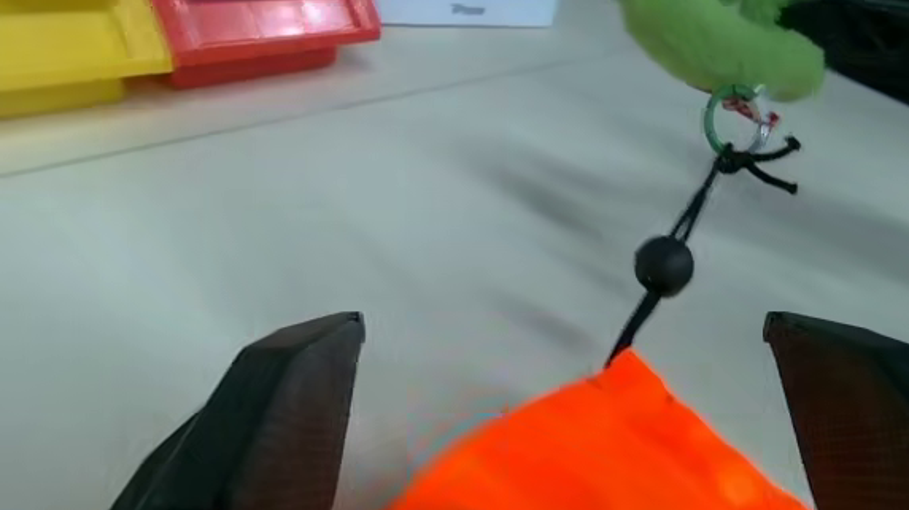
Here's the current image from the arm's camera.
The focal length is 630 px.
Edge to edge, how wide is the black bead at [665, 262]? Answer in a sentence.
It's about 16mm across.
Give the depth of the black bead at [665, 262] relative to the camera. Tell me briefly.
Looks like 173mm.
